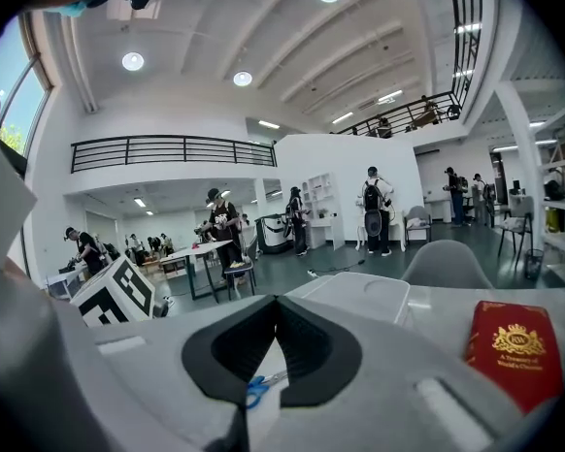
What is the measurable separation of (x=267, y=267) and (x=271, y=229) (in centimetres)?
111.4

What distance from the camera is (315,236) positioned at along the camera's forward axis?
3.668 metres

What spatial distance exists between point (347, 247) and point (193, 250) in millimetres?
3011

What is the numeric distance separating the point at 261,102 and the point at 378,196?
557.1cm

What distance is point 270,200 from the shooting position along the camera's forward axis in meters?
7.211

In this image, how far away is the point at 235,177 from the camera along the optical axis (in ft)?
12.762

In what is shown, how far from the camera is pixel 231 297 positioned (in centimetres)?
183.8

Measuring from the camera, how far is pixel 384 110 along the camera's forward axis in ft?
15.631

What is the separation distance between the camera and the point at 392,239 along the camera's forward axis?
2.674 meters

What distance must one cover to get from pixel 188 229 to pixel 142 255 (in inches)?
95.66

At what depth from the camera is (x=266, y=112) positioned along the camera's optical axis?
4913 millimetres

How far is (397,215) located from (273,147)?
4.289 meters

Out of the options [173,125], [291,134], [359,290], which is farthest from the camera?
[291,134]

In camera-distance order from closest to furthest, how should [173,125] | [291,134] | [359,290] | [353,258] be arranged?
[359,290] → [353,258] → [173,125] → [291,134]

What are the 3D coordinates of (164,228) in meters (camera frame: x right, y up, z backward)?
(-5.321, -0.122, -5.552)

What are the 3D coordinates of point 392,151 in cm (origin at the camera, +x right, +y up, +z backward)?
(226.3, 150.9, -241.8)

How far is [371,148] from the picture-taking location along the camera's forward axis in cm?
269.3

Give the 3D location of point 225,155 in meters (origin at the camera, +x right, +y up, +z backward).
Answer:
(-1.676, 2.091, -3.933)

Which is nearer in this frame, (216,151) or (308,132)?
(216,151)

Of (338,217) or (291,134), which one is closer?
(338,217)

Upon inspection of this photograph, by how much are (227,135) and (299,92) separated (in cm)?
366.2

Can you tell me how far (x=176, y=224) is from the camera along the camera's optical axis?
5881mm

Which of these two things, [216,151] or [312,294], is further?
[216,151]
